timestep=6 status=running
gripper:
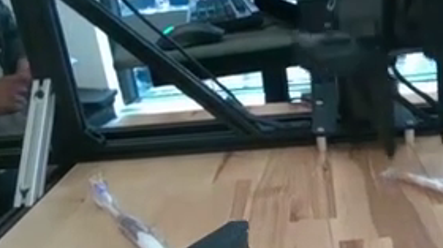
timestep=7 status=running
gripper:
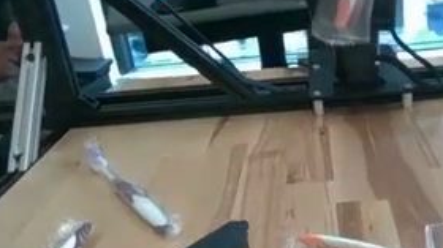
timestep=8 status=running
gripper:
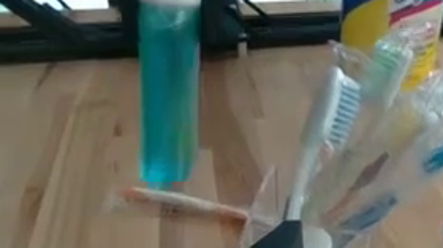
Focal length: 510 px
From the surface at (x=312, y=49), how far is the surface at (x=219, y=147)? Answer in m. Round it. 0.24 metres
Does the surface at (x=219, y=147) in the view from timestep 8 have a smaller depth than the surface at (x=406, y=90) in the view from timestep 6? yes
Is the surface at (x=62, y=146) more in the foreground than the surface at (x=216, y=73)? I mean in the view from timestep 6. yes
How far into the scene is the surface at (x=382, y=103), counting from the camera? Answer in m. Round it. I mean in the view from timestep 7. 0.60 metres
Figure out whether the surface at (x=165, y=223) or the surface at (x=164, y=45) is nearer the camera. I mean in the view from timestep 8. the surface at (x=164, y=45)
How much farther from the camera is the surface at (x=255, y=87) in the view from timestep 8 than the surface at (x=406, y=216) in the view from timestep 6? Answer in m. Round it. 0.14 metres
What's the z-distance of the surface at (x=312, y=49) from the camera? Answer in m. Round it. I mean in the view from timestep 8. 0.66 metres
